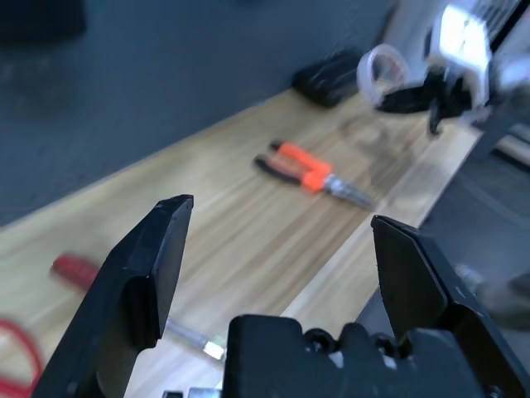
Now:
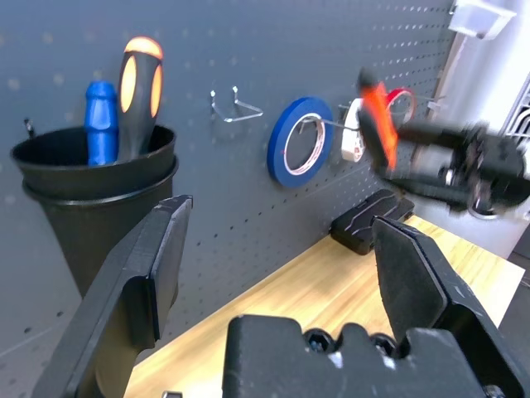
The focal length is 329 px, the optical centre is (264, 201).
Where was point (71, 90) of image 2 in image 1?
out of view
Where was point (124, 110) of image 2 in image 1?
out of view
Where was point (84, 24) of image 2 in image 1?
out of view
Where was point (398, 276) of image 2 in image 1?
on the gripper
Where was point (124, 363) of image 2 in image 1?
on the gripper
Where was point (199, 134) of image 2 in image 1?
out of view
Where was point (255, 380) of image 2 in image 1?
on the gripper
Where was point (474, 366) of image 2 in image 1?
on the gripper
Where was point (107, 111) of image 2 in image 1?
out of view
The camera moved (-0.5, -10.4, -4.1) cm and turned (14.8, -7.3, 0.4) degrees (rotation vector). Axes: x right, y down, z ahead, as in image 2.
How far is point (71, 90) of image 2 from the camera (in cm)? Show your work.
Same point in image 1: out of view, so can't triangulate
Depth ≈ 22.2 cm
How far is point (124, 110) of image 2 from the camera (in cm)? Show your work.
Same point in image 1: out of view, so can't triangulate
Depth ≈ 21.2 cm
